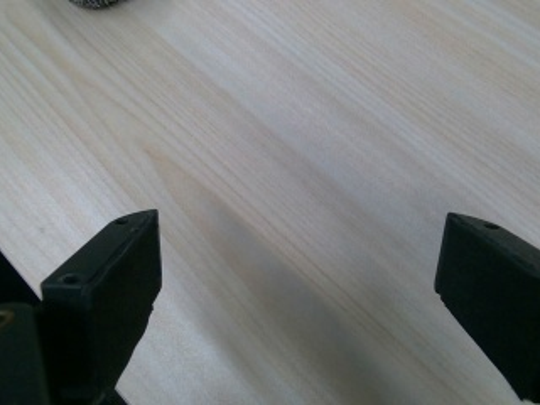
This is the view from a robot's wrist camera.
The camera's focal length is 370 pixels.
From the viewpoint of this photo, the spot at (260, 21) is 15.5 cm away.
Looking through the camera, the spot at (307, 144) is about 14.1 cm away.
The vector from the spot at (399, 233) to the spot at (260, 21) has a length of 10.4 cm.
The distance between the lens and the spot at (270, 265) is 13.2 cm.
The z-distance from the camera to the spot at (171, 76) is 15.2 cm.
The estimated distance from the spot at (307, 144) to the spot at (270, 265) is 4.8 cm.
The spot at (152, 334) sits 12.9 cm from the camera.
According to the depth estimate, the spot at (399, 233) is 13.1 cm from the camera.
